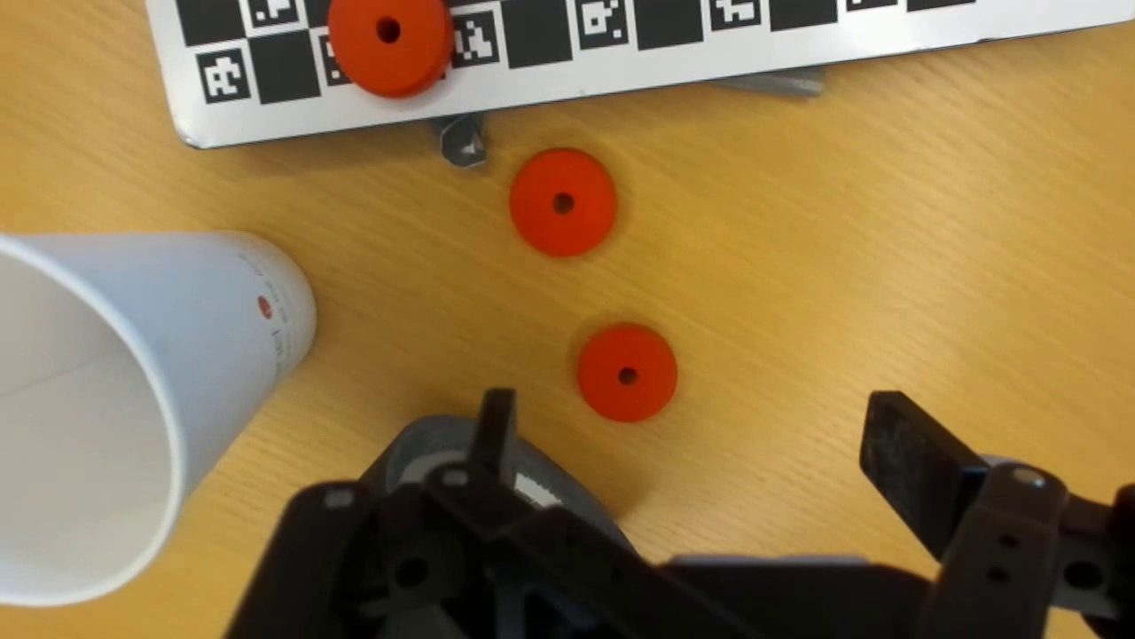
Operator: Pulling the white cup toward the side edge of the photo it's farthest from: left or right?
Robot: Right.
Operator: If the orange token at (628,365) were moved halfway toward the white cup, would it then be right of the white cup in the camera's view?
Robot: Yes.
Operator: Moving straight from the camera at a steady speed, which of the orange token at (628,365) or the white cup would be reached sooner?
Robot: The white cup.
